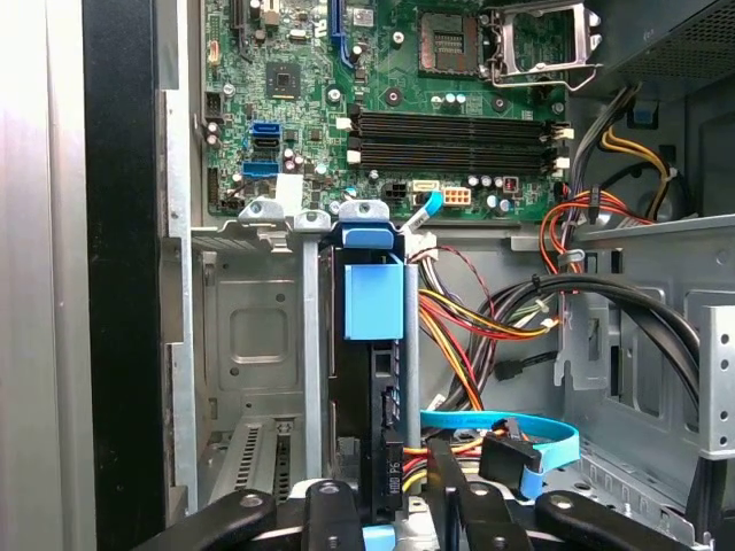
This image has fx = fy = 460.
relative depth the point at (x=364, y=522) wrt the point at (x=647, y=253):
-8.8 cm
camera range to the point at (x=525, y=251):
32.9 cm
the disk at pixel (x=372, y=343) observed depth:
16.1 cm
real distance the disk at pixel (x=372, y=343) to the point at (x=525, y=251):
20.6 cm
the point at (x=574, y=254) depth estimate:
28.8 cm
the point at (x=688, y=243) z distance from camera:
22.1 cm
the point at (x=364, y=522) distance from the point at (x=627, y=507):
13.6 cm
